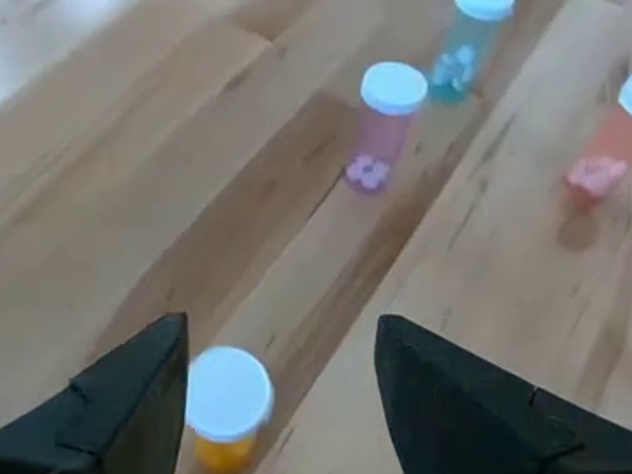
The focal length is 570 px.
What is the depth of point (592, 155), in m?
0.27
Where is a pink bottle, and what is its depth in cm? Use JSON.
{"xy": [395, 86], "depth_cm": 23.3}
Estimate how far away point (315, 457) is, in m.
0.21
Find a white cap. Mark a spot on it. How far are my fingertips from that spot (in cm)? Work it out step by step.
Where the fingertips would meet: pixel (293, 343), depth ~ 11.0 cm
White cap: pixel (227, 385), depth ~ 16.5 cm
Forward = object depth - fingertip depth = 16.5 - 11.0 = 5.5 cm
Right of the fingertips ~ -1.4 cm
Down from the fingertips ~ 2.2 cm
Distance = sqrt(forward**2 + right**2 + down**2) = sqrt(5.5**2 + (-1.4)**2 + 2.2**2) = 6.1 cm
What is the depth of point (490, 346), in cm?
23.9
